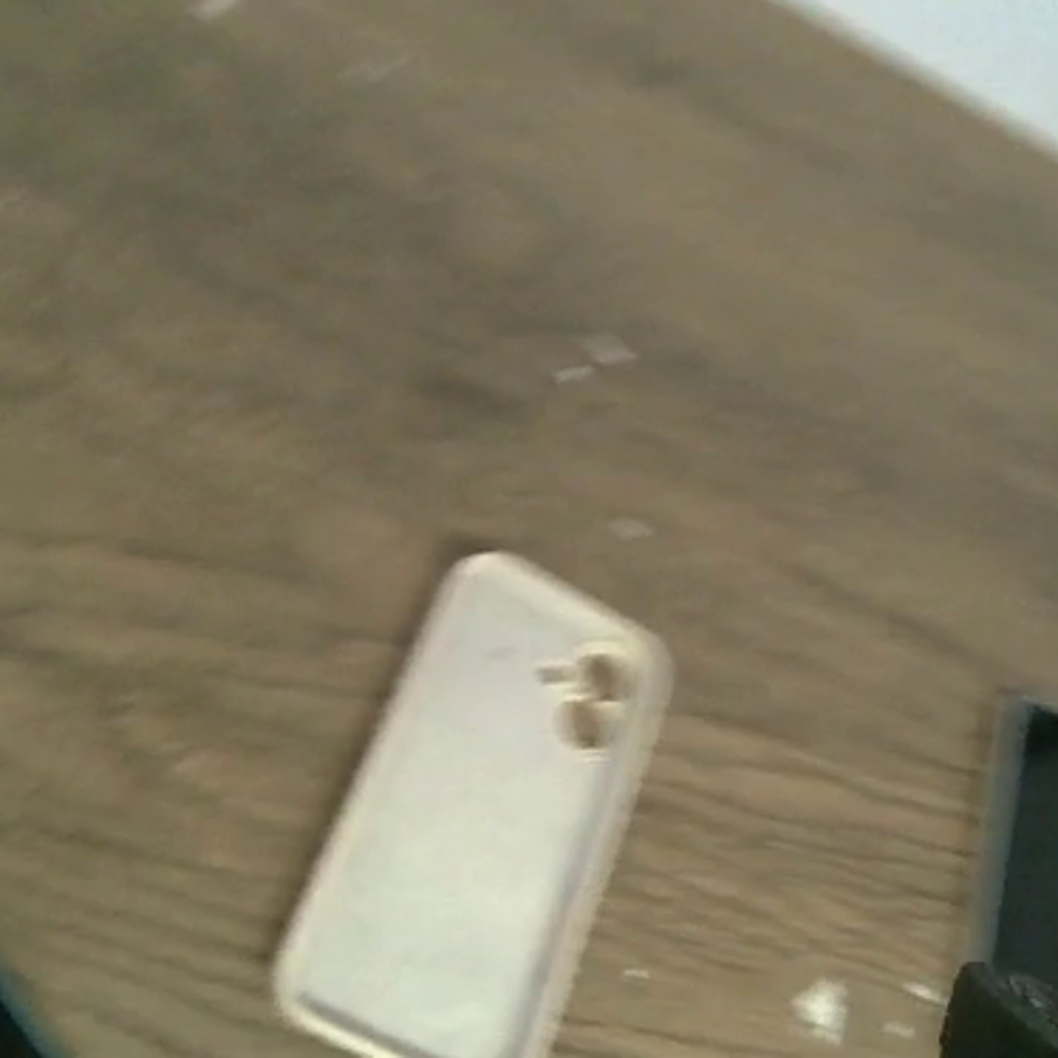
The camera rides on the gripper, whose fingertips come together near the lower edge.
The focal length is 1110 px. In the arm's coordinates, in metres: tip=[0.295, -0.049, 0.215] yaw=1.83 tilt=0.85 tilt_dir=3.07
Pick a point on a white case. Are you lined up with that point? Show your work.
White case: at (448, 909)
Spot straight below the gripper: (149, 1054)
Error right in the image ~ 0.079 m
Error up in the image ~ 0.038 m
Image right, in the arm's axes = (cos(yaw), sin(yaw)) = (cos(1.83), sin(1.83)) = (-0.256, 0.967)
Image up, in the arm's axes = (-sin(yaw), cos(yaw)) = (-0.967, -0.256)
Move = error right * image right + error up * image up = 0.079 * (-0.256, 0.967) + 0.038 * (-0.967, -0.256) = (-0.057, 0.067) m
New position = tip + move = (0.295, -0.049) + (-0.057, 0.067) = (0.238, 0.018) m
Length of the move = sqrt((-0.057)**2 + 0.067**2) = 0.088 m
Lined up (within 0.02 m)? 0.088 >= 0.02, so no
